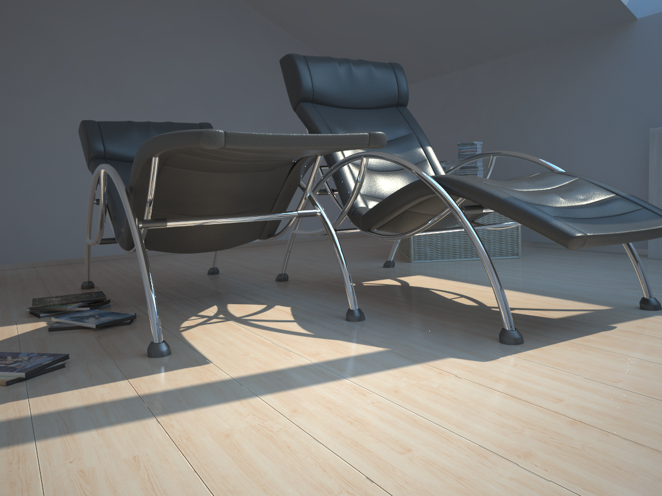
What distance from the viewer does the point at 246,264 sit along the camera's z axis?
4164 millimetres

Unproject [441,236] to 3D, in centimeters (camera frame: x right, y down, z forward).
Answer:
(74, -8, 384)

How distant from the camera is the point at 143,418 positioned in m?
1.34

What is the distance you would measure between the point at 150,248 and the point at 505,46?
3277 mm

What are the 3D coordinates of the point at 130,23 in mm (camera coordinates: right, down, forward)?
(-1690, -1892, 4827)

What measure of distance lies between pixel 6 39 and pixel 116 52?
80cm

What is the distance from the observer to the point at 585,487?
95cm

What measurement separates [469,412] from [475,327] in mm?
786

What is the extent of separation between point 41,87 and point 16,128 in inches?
15.1

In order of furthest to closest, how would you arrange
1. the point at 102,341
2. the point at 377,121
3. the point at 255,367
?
the point at 377,121
the point at 102,341
the point at 255,367

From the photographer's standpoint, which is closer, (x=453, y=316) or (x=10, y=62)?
(x=453, y=316)

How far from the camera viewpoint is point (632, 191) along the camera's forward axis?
12.3 feet

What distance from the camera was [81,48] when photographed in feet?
15.3

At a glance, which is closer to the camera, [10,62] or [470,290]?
[470,290]

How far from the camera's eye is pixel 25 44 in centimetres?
445

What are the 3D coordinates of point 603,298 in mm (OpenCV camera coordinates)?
(1167, 215, 2455)

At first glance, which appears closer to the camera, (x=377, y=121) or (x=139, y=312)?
(x=139, y=312)

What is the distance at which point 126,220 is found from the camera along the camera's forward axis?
231 centimetres

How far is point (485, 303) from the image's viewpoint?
96.2 inches

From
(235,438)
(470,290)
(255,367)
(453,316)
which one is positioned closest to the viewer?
(235,438)

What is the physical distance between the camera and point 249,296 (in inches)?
113

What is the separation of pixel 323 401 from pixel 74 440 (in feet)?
1.83

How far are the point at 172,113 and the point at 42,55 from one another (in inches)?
42.3
